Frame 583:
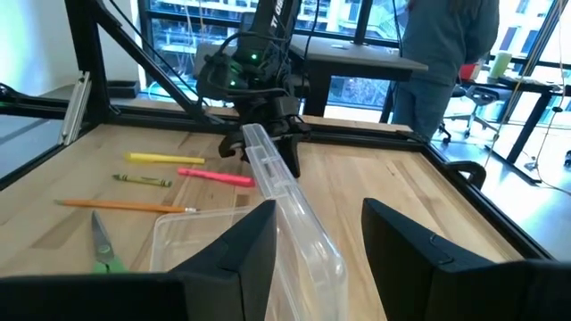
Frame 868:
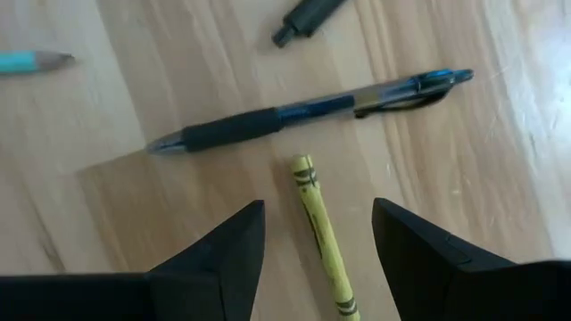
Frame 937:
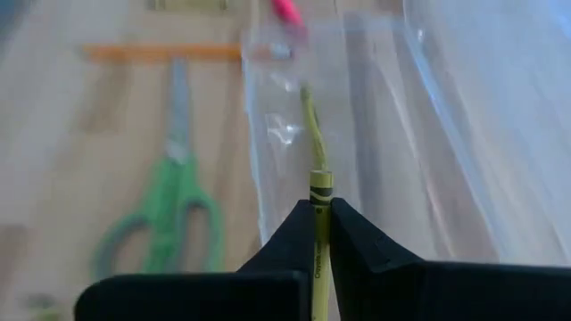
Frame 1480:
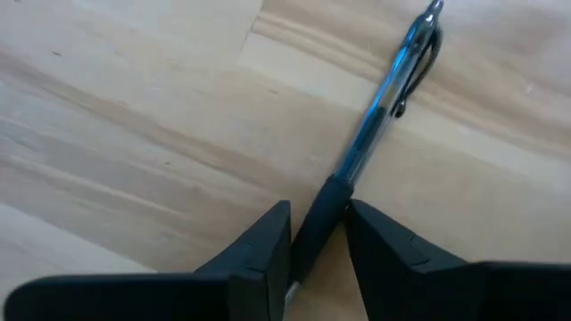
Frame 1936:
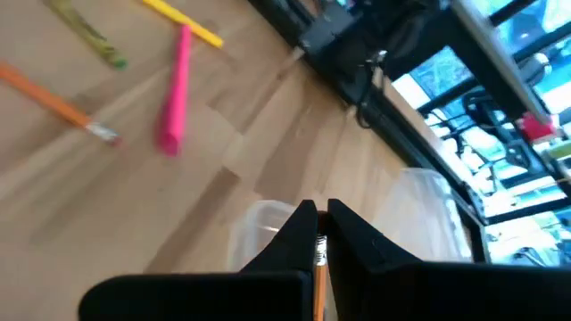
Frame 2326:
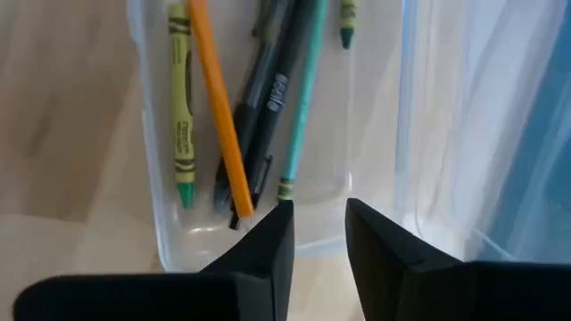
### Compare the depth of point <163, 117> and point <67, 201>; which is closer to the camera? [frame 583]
point <67, 201>

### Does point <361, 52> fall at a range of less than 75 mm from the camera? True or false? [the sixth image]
false

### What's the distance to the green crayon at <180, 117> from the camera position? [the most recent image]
130 mm

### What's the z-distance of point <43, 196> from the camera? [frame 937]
193 mm

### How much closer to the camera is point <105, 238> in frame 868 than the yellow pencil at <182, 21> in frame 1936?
145 mm

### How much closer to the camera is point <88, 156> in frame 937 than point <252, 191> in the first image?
261 mm

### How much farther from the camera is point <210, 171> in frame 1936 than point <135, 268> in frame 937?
54 mm

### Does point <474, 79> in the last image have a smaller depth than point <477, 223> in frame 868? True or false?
false

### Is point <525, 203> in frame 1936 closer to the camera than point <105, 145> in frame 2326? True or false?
false

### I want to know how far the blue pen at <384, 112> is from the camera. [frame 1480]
103 mm

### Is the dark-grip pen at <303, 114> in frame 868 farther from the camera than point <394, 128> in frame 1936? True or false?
false

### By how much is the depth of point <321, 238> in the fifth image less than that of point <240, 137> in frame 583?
367 mm

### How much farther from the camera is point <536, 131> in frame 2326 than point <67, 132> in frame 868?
158 mm

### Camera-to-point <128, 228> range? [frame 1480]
97 mm

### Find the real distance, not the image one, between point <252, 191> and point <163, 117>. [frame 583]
316 mm

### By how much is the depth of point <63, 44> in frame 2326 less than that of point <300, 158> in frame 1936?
190 mm

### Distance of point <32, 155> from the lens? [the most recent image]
113 mm

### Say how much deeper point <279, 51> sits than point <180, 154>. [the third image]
45 mm

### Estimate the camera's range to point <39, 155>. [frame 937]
206 mm

